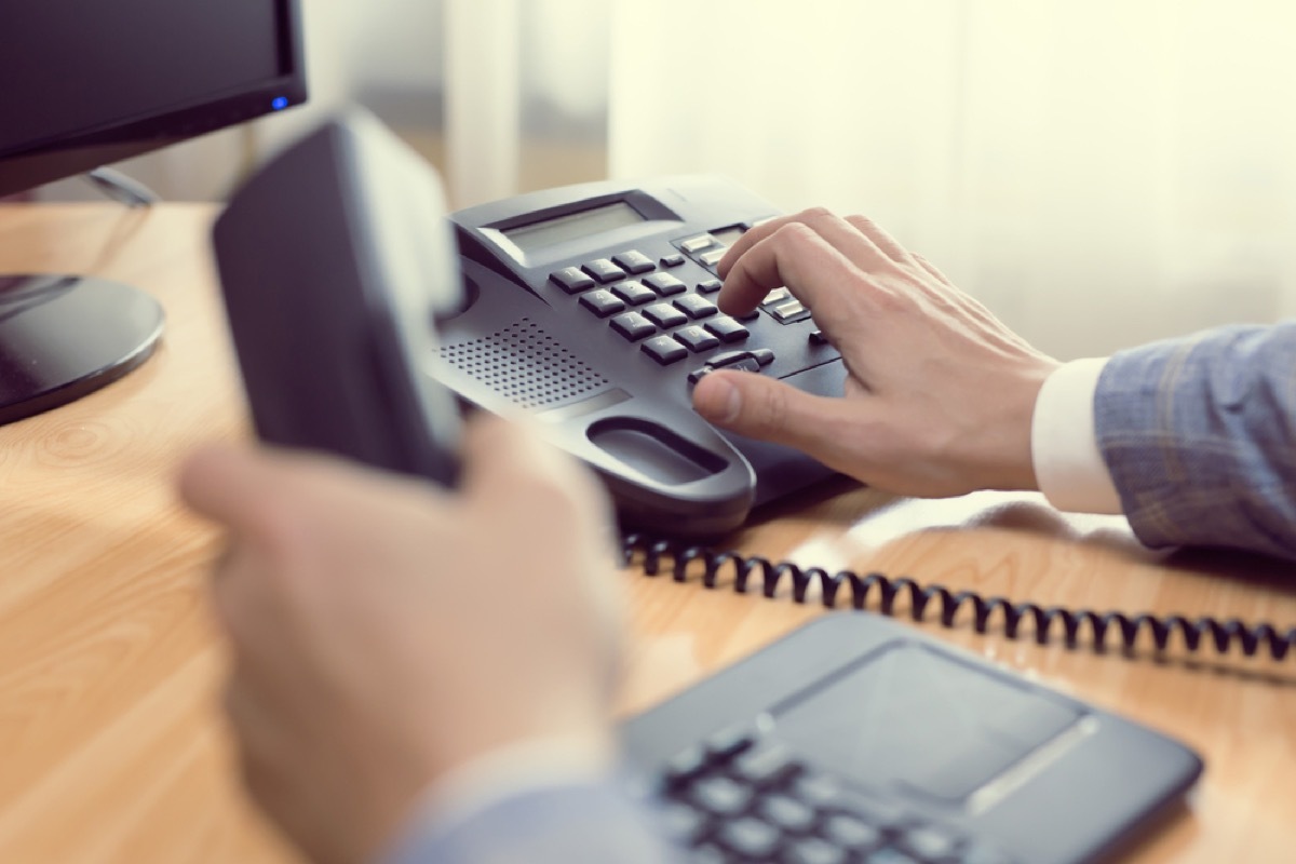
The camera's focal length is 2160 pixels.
Q1. Is the separation between the white shirt cuff at pixel (1070, 442) and the camera under 40 centimetres?
A1. No.

Q2. Looking at this photo, what's the depth of the telephone keypad at pixel (674, 307)?
A2. 102.4 centimetres.

Q3. Is the camera more than 60 centimetres away from the speaker grille on phone?
A3. Yes.

Q4. Under 40 centimetres from the camera, the surface at (53, 740)?
A4. No.

